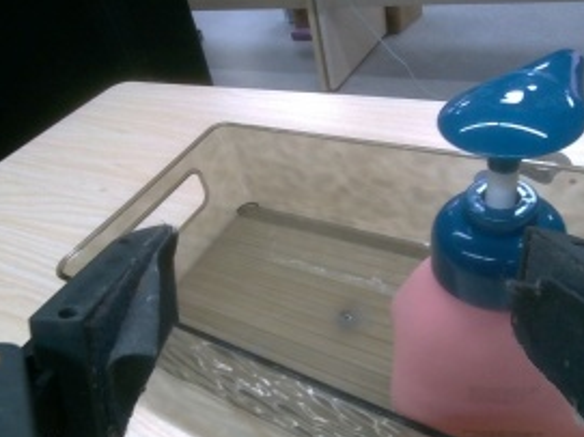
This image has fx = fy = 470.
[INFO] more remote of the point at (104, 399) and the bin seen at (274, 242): bin seen at (274, 242)
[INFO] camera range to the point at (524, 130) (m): 0.107
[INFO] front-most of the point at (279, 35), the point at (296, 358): point at (296, 358)
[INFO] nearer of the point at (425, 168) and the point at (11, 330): point at (425, 168)
